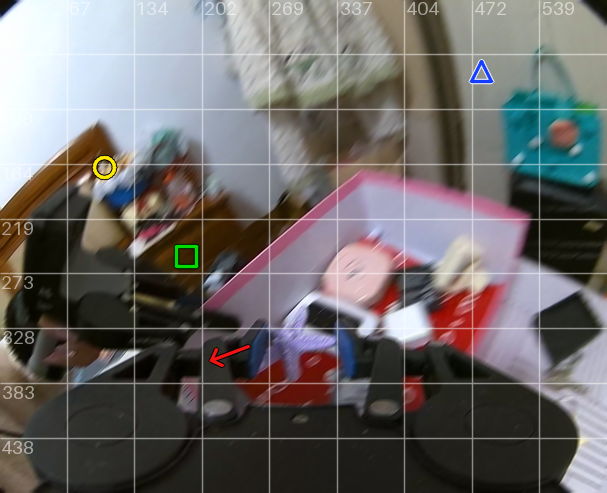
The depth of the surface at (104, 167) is 97.4 centimetres.
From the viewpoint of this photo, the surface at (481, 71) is 57.9 centimetres away.
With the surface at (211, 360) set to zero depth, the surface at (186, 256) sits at 103.4 centimetres.
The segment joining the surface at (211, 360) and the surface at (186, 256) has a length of 112.5 centimetres.
